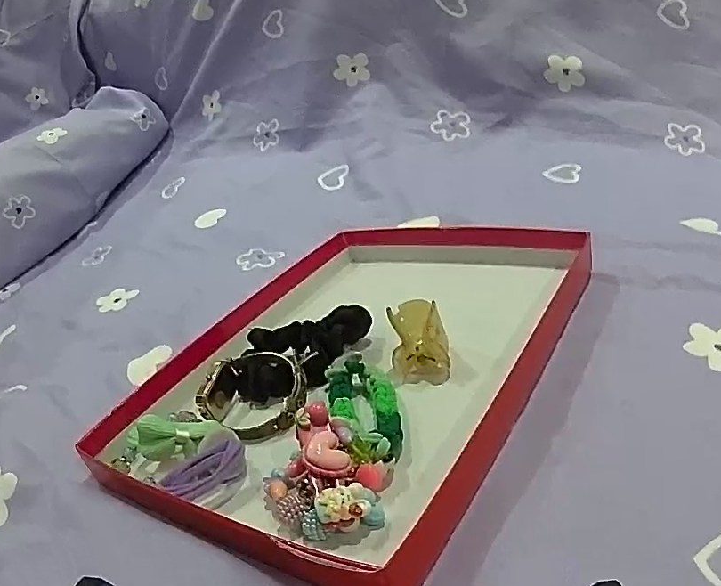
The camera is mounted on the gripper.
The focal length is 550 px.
depth reading for pixel (202, 248) (centimetres)	53.7
measured depth of pixel (441, 434) (centimetres)	24.8
est. distance pixel (569, 185) to pixel (97, 202) (centimetres)	61.8
farther one between pixel (97, 202) and pixel (431, 236)	pixel (97, 202)
pixel (647, 562) z-depth (centimetres)	15.9
